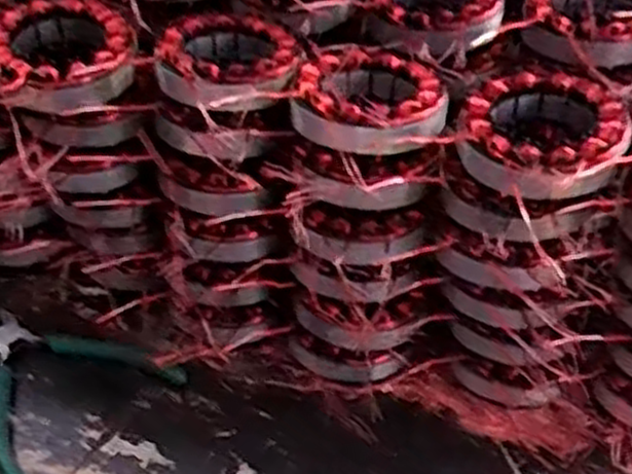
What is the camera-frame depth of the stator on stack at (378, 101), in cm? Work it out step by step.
Edge pixels: (290, 100), (449, 100)
Actual span across the line of sight ~ 9.0 cm
Apparent span = 449 - 290 = 159 px
Focal length ~ 820 px
Distance from the camera = focal length * actual span / apparent span = 820 * 9.0 / 159 = 46.4 cm
